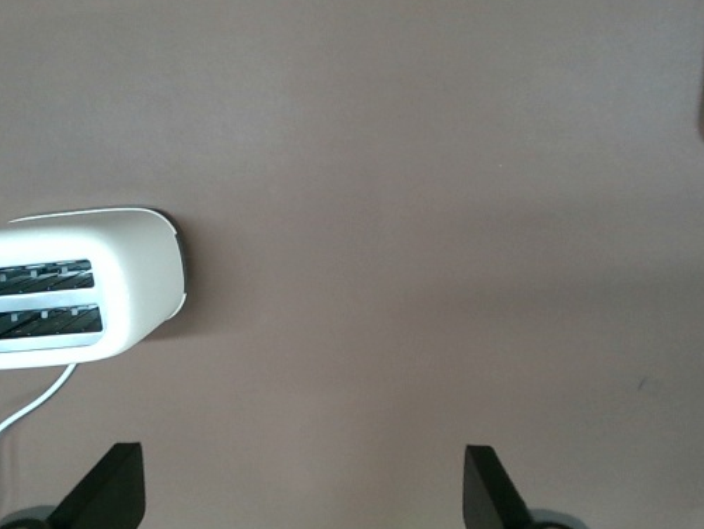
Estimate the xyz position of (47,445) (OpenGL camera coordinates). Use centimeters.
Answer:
(-39.2, -23.2, -68.1)

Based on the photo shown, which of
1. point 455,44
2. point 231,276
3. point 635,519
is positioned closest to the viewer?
point 455,44

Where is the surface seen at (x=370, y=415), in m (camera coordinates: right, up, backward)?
(0.022, -0.186, -0.668)

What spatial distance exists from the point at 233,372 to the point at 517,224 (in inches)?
14.87

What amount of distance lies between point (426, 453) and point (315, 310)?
0.754 feet

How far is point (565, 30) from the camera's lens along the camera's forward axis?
0.583 meters

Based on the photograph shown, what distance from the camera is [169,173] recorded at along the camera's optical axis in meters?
0.614

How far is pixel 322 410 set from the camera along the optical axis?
0.668 m

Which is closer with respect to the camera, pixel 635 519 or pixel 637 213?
pixel 637 213

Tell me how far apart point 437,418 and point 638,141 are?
39.1cm

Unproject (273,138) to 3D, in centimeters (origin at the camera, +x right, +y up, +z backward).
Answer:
(-8.8, 14.0, -60.6)

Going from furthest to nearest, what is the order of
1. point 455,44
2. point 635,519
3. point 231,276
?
point 635,519 → point 231,276 → point 455,44

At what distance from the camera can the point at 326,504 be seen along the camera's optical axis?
0.693 m

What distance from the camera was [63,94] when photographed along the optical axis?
598mm

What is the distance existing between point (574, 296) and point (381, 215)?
0.797ft

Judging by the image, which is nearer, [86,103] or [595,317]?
[86,103]

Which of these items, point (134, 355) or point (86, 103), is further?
point (134, 355)

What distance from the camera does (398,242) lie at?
2.059 feet

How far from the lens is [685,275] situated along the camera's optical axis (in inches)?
24.85

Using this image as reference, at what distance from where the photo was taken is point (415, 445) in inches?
26.60

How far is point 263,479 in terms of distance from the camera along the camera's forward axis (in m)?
0.687

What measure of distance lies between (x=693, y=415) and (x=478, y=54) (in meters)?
0.500

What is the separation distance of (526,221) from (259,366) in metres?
0.356
